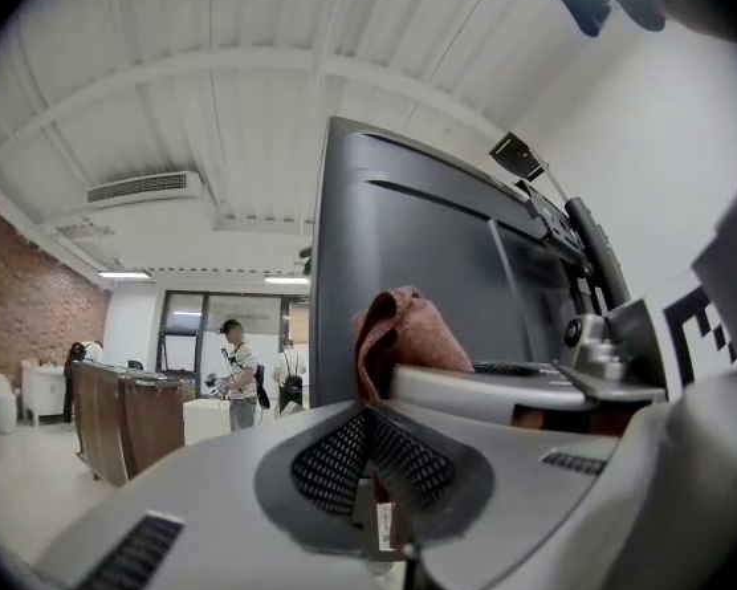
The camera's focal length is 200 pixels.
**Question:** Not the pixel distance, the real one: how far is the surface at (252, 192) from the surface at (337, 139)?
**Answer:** 2.0 meters.

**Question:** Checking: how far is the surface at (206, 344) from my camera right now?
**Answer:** 2.8 meters.

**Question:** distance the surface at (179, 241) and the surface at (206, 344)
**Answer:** 1.8 meters.

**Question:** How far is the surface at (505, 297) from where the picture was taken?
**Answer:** 0.3 meters.

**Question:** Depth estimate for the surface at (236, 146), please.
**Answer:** 1.2 meters.

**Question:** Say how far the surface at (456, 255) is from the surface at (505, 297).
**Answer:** 0.1 meters.

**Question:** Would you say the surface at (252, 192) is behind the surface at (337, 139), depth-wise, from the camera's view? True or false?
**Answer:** True.

